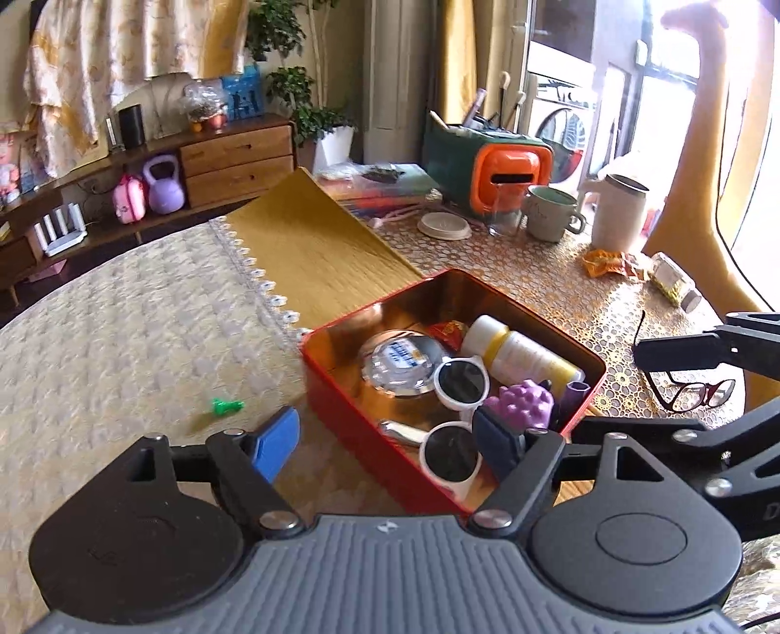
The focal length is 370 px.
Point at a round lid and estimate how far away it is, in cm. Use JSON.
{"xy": [444, 225], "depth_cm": 55.4}
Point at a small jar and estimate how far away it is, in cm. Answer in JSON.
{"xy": [675, 281], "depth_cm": 42.2}
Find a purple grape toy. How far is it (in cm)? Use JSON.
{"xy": [522, 405], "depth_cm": 22.6}
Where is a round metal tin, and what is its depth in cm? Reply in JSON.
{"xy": [400, 361], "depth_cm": 26.9}
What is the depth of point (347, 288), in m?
0.424
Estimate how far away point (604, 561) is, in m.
0.040
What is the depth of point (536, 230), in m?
0.549
